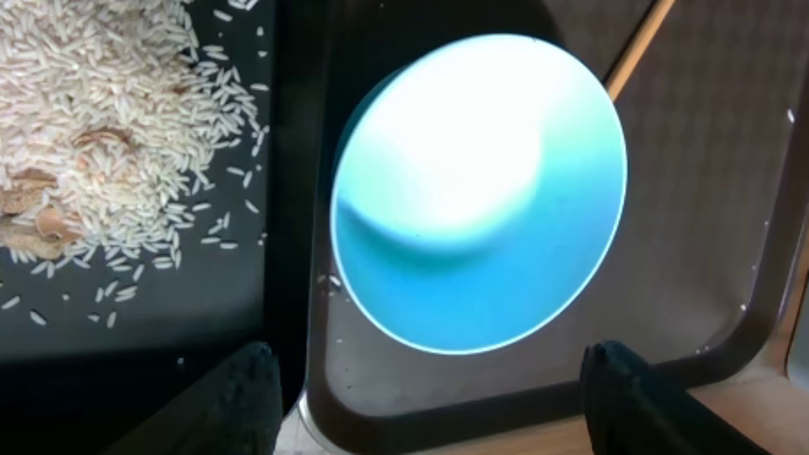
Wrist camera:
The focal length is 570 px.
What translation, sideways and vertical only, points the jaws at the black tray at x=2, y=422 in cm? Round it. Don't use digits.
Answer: Left by fifteen centimetres, then down by nine centimetres
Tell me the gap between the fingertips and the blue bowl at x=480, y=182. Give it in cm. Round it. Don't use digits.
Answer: Sixteen centimetres
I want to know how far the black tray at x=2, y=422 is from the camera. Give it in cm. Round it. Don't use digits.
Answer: Twenty centimetres
